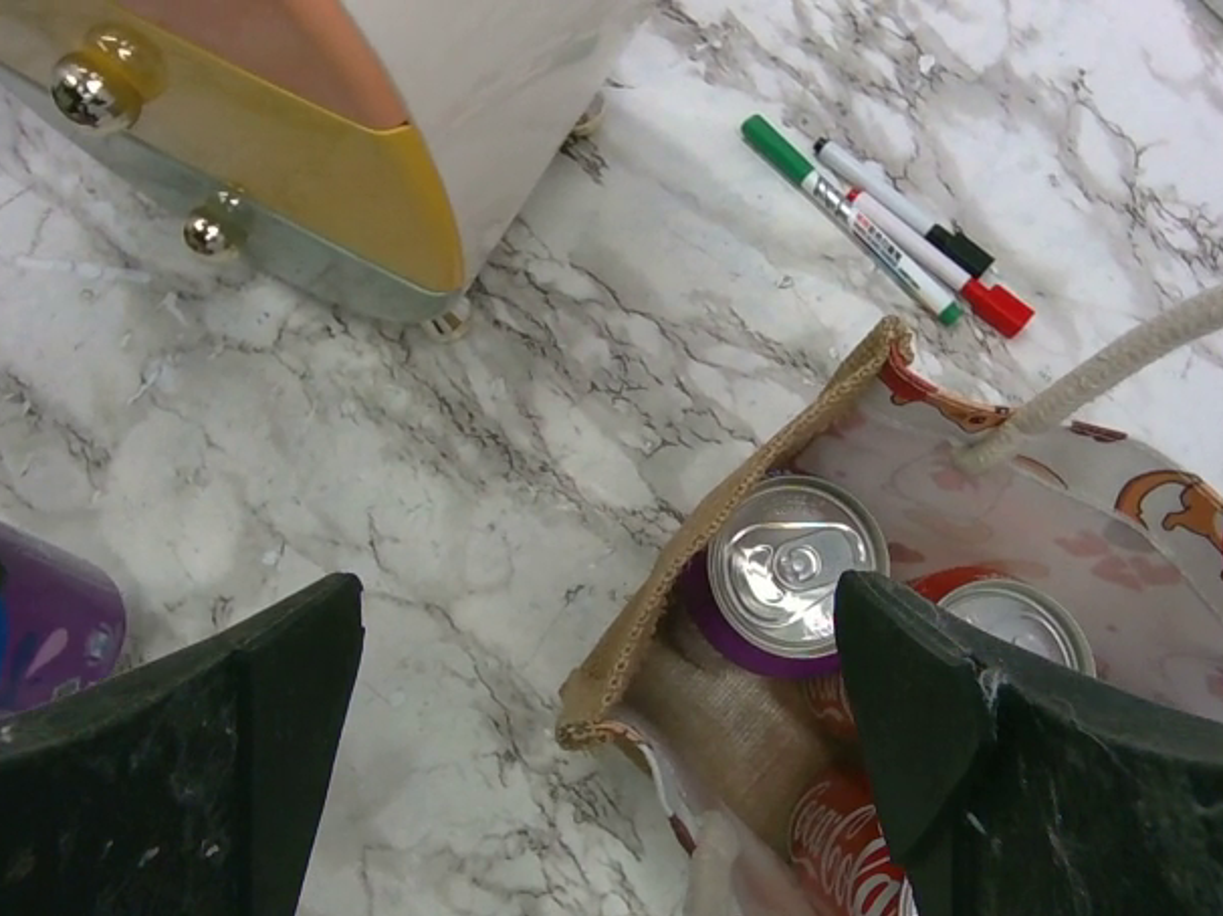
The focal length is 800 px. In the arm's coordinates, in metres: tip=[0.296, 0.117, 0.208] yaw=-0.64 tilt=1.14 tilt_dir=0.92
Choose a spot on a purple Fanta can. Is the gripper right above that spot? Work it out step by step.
Purple Fanta can: pixel (55, 610)
Where the gripper would land: (596, 649)
Offset right in the image ≈ -0.182 m
Offset up in the image ≈ 0.009 m
Image right, in the arm's axes = (cos(yaw), sin(yaw)) = (cos(-0.64), sin(-0.64)) = (0.802, -0.597)
Image up, in the arm's axes = (-sin(yaw), cos(yaw)) = (0.597, 0.802)
Move = offset right × image right + offset up × image up = -0.182 × (0.802, -0.597) + 0.009 × (0.597, 0.802) = (-0.141, 0.116) m
Goal = tip + move = (0.296, 0.117) + (-0.141, 0.116) = (0.155, 0.233) m
Length of the move = √((-0.141)² + 0.116²) = 0.183 m
Lined up (within 0.02 m)? 0.183 ≥ 0.02, so no
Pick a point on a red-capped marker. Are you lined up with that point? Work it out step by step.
Red-capped marker: pixel (991, 303)
Where the gripper would land: (596, 649)
Offset right in the image ≈ 0.184 m
Offset up in the image ≈ 0.156 m
Image right, in the arm's axes = (cos(yaw), sin(yaw)) = (cos(-0.64), sin(-0.64)) = (0.802, -0.597)
Image up, in the arm's axes = (-sin(yaw), cos(yaw)) = (0.597, 0.802)
Move = offset right × image right + offset up × image up = 0.184 × (0.802, -0.597) + 0.156 × (0.597, 0.802) = (0.241, 0.015) m
Goal = tip + move = (0.296, 0.117) + (0.241, 0.015) = (0.537, 0.132) m
Length of the move = √(0.241² + 0.015²) = 0.241 m
Lined up (within 0.02 m)? 0.241 ≥ 0.02, so no
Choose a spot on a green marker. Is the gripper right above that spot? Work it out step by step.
Green marker: pixel (763, 140)
Where the gripper would land: (596, 649)
Offset right in the image ≈ 0.081 m
Offset up in the image ≈ 0.244 m
Image right, in the arm's axes = (cos(yaw), sin(yaw)) = (cos(-0.64), sin(-0.64)) = (0.802, -0.597)
Image up, in the arm's axes = (-sin(yaw), cos(yaw)) = (0.597, 0.802)
Move = offset right × image right + offset up × image up = 0.081 × (0.802, -0.597) + 0.244 × (0.597, 0.802) = (0.211, 0.147) m
Goal = tip + move = (0.296, 0.117) + (0.211, 0.147) = (0.507, 0.264) m
Length of the move = √(0.211² + 0.147²) = 0.257 m
Lined up (within 0.02 m)? 0.257 ≥ 0.02, so no
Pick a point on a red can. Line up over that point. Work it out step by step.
Red can: pixel (840, 856)
Where the gripper would land: (596, 649)
Offset right in the image ≈ 0.077 m
Offset up in the image ≈ -0.068 m
Image right, in the arm's axes = (cos(yaw), sin(yaw)) = (cos(-0.64), sin(-0.64)) = (0.802, -0.597)
Image up, in the arm's axes = (-sin(yaw), cos(yaw)) = (0.597, 0.802)
Move = offset right × image right + offset up × image up = 0.077 × (0.802, -0.597) + (-0.068) × (0.597, 0.802) = (0.021, -0.101) m
Goal = tip + move = (0.296, 0.117) + (0.021, -0.101) = (0.317, 0.016) m
Length of the move = √(0.021² + (-0.101)²) = 0.103 m
Lined up to begin with (within 0.02 m)? 0.103 ≥ 0.02, so no
